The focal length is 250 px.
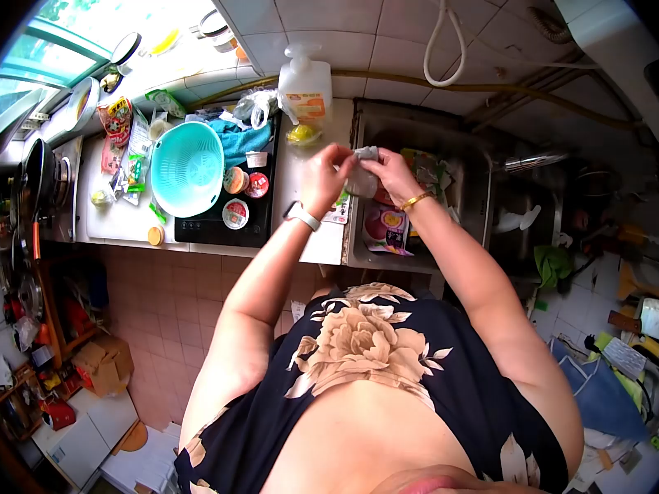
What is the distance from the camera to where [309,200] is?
0.411 meters

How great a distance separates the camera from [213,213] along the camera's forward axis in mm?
578

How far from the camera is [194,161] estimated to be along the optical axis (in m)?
0.578

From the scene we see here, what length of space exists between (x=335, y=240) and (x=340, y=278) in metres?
0.713

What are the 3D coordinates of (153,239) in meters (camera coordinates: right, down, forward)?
(-0.533, -0.032, 0.632)

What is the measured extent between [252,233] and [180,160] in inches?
11.48

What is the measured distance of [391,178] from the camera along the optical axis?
1.345 ft

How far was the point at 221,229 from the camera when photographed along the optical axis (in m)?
0.616

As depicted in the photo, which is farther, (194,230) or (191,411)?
(194,230)

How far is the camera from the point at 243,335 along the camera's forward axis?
31.3 cm

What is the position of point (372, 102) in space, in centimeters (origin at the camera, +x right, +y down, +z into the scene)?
(11.2, -38.8, 59.0)

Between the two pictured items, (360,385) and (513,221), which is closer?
(360,385)

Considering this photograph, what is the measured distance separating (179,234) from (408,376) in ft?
2.192

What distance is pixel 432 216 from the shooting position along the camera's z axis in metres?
0.383

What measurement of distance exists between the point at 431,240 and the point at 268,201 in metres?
0.379

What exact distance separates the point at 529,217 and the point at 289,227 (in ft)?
2.125

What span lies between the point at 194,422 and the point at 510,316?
407 mm

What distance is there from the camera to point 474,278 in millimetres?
345

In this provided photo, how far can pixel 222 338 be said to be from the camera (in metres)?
0.308

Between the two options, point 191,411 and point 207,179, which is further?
point 207,179

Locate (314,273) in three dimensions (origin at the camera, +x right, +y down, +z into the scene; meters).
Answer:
(-0.086, 0.153, 1.469)
